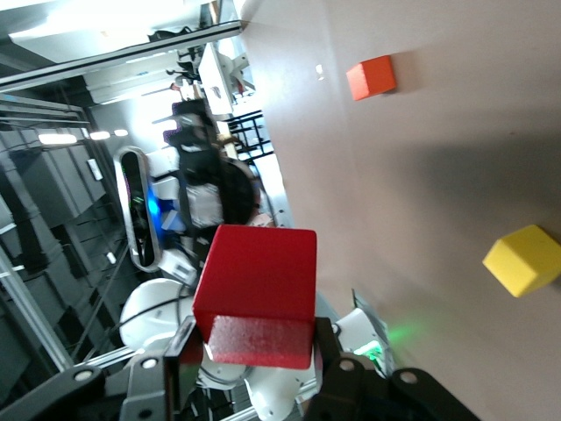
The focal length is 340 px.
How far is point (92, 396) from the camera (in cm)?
10.2
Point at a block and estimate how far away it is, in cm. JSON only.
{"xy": [259, 281], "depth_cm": 14.6}
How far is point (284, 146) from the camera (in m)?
1.269
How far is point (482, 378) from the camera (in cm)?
54.7
